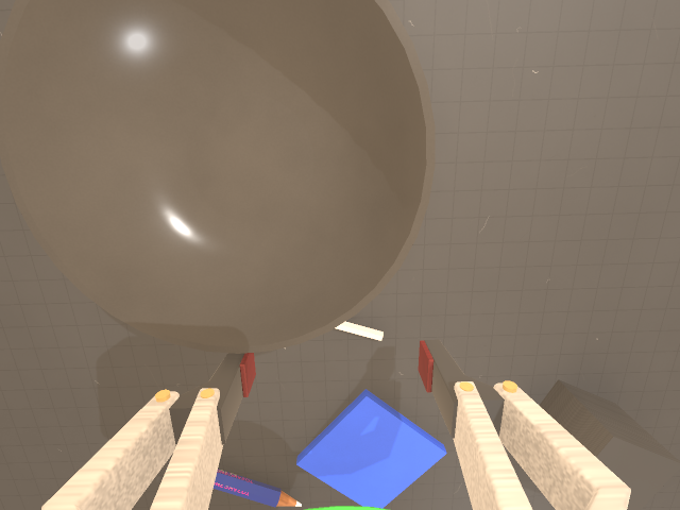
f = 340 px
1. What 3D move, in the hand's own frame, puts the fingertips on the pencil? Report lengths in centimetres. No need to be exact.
left 5; down 11; forward 3
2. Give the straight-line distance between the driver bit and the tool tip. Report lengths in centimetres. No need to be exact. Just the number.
3
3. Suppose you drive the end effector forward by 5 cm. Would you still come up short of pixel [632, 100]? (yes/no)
No.
